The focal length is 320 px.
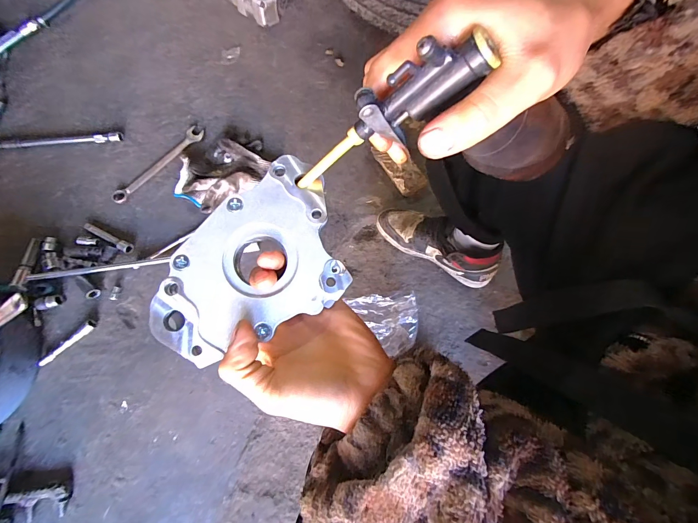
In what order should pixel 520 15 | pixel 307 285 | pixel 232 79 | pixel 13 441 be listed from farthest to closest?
pixel 232 79
pixel 13 441
pixel 307 285
pixel 520 15

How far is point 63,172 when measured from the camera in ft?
2.478

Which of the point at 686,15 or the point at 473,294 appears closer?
the point at 686,15

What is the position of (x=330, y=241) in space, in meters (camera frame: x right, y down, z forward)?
(-0.044, -0.048, 0.769)

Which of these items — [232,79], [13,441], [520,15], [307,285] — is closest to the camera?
[520,15]

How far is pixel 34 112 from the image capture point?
79.4 centimetres

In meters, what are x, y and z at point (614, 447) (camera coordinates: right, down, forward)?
(0.209, 0.147, 0.255)

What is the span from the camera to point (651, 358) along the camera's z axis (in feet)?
0.834

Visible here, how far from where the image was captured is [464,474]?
0.178 meters

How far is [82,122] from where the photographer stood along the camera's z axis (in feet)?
2.572

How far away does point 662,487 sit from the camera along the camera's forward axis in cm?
23.5

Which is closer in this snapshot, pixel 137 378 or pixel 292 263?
pixel 292 263

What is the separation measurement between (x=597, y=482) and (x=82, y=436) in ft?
2.646

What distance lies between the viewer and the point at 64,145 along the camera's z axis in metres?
0.765

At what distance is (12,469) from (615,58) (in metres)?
1.020

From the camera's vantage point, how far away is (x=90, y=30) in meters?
0.862

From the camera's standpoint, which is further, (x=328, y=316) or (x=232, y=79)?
(x=232, y=79)

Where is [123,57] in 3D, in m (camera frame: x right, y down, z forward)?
(-0.586, -0.529, 0.840)

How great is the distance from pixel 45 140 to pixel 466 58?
100.4cm

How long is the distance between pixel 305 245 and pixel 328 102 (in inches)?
27.91

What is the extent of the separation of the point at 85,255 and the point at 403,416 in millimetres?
778

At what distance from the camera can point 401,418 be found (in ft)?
0.665

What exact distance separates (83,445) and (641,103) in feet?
3.069
